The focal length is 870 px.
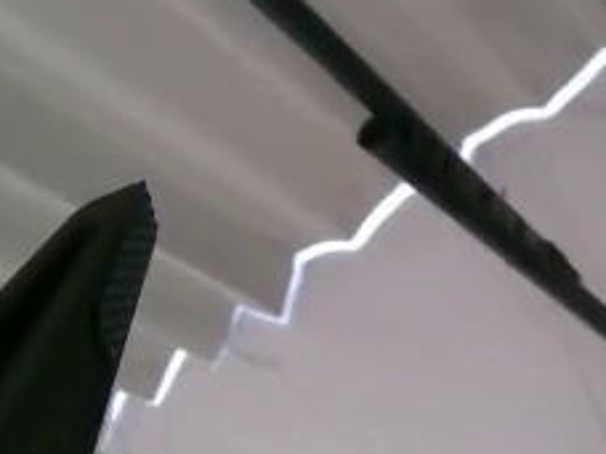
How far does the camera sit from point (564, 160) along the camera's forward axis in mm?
1388

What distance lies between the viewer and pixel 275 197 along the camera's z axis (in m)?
1.545

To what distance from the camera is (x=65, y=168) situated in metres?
1.392

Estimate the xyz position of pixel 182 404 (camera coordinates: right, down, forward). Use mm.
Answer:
(-231, 354, 1754)

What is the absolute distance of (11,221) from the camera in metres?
1.425

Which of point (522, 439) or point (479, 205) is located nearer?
point (479, 205)

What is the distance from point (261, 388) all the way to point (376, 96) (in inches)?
45.52

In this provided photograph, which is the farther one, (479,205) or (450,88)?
(450,88)

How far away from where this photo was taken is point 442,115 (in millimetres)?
1459

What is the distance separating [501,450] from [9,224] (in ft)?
2.749

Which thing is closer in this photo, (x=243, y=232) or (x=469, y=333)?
(x=469, y=333)

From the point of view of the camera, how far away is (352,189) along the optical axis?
1.531m

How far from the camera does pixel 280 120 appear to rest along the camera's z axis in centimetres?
136.9

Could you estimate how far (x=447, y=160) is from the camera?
58.9cm

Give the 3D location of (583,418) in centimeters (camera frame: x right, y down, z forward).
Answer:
(39.3, 26.8, 116.4)

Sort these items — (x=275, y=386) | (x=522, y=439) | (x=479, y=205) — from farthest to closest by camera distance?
1. (x=275, y=386)
2. (x=522, y=439)
3. (x=479, y=205)

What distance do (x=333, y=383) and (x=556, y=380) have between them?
428 millimetres

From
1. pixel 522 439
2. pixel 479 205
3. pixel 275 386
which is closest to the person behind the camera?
pixel 479 205

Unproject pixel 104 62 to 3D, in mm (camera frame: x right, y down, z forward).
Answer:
(-270, -231, 1256)

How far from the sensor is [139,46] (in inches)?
48.60

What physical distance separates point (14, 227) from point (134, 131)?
0.817 feet

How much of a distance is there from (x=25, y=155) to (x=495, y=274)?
748mm

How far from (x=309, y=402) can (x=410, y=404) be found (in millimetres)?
221
